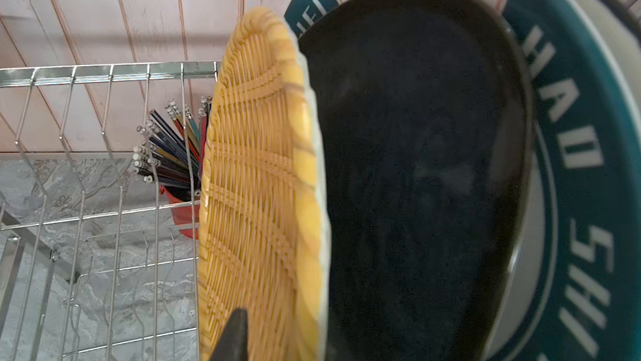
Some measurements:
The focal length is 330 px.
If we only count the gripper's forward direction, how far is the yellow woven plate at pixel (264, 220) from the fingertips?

60 millimeters more.

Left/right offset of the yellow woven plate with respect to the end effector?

My estimate is 6 millimeters left.

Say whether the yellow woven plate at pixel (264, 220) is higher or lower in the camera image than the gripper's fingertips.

In the camera image, the yellow woven plate at pixel (264, 220) appears higher than the gripper's fingertips.

